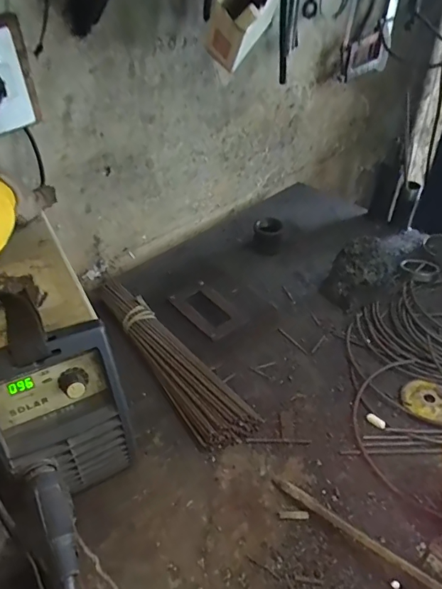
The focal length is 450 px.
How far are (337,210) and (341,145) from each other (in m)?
0.34

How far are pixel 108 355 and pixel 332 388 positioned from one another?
0.36m

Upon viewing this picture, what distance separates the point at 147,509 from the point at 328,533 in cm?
21.0

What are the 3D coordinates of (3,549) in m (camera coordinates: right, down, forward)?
(-0.520, 0.610, 1.077)

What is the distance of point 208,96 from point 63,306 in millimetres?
595

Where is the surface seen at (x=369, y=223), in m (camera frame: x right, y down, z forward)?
(0.329, -0.157, 1.002)

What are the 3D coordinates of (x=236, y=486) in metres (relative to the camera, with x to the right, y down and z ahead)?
(0.019, 0.237, 0.555)

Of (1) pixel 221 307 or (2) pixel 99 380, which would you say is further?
(1) pixel 221 307

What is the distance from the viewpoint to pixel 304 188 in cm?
114.1

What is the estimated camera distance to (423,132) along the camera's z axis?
1610 millimetres

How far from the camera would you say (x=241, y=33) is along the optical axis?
0.42 metres

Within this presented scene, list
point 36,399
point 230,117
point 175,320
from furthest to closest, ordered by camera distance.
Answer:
point 230,117, point 175,320, point 36,399

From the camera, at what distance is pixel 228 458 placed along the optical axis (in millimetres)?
581

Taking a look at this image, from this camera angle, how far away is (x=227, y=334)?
2.425 feet

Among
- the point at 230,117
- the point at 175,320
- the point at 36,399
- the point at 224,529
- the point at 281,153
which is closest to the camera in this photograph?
the point at 36,399

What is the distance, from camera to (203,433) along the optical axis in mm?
587

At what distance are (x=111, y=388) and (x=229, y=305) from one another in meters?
0.35

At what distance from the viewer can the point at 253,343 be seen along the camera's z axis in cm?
72.9

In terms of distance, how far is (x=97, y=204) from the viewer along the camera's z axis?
31.56 inches

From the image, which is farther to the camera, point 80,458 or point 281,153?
point 281,153

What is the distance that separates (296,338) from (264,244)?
24.1 cm

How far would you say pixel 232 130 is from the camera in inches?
38.29

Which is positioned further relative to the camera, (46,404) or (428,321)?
(428,321)
